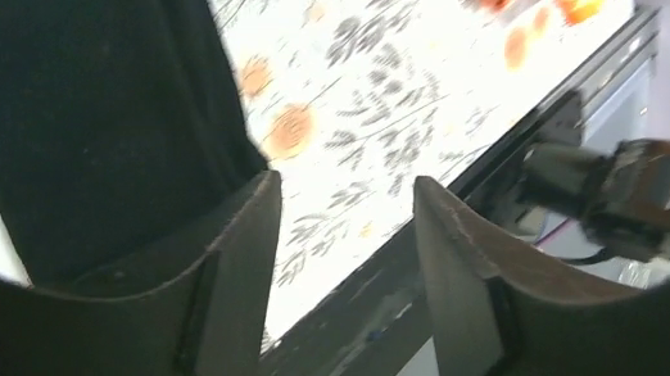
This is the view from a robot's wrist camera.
Q: For a narrow frame that holds only half the photo, right or left, which half should go in so the part of the black cloth seen at (94,91) is included?
A: left
Q: To slide the black cloth seen at (94,91) away from the centre of the photo, which side of it should you push on, left or right?
A: right
